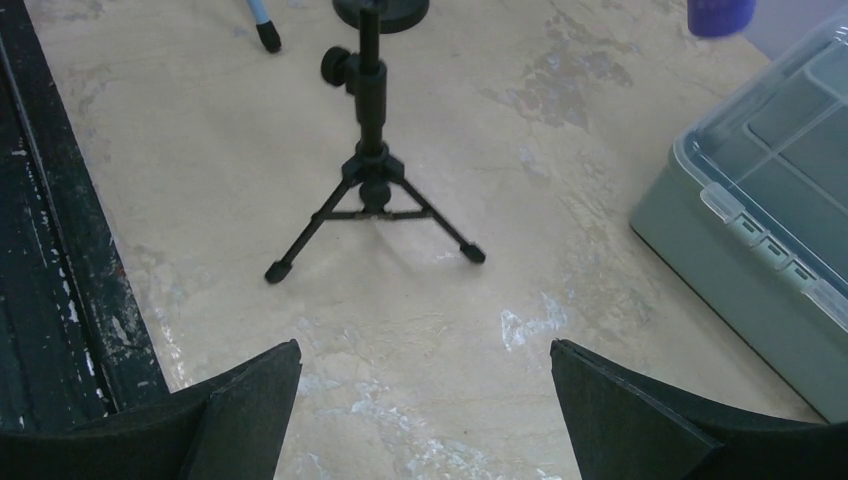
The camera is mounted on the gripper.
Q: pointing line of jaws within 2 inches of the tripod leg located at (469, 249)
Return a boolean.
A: False
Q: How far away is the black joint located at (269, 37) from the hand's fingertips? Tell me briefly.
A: My estimate: 16.4 inches.
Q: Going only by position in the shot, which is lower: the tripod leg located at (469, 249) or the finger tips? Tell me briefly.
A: In the shot, the finger tips appear lower than the tripod leg located at (469, 249).
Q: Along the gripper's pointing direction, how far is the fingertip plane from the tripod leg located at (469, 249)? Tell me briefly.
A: About 7.1 inches along the axis.
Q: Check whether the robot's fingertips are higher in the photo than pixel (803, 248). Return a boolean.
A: False.
